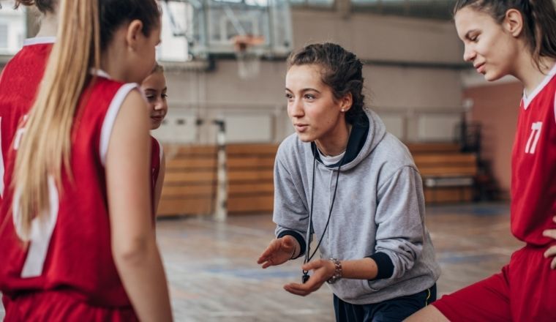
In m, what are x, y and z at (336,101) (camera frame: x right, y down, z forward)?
(0.20, -0.20, 2.48)

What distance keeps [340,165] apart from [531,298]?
735mm

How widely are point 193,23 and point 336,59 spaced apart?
37.1 ft

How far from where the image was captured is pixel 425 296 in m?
2.51

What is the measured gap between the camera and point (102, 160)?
1512 millimetres

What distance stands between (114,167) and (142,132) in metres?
0.09

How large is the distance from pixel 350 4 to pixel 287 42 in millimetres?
2793

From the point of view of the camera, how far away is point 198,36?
43.9 ft

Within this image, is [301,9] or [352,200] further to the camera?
[301,9]

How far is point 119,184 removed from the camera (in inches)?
57.9

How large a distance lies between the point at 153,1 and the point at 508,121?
51.4 feet

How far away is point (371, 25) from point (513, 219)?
47.3 feet

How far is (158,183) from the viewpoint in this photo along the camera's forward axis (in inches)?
96.3

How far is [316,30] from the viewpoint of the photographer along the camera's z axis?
15.6 metres

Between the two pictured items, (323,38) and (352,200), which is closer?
(352,200)

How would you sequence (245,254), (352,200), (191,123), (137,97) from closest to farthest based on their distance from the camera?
(137,97)
(352,200)
(245,254)
(191,123)

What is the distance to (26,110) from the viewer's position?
1674 mm

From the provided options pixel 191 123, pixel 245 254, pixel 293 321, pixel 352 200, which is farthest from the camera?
pixel 191 123

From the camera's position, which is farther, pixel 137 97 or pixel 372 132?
pixel 372 132

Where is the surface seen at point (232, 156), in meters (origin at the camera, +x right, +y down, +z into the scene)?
(-0.93, -0.08, 14.98)

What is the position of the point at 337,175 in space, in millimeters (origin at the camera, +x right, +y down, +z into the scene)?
(204, 49, 2512)

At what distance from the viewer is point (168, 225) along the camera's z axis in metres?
12.6

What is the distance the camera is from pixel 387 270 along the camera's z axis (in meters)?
2.28
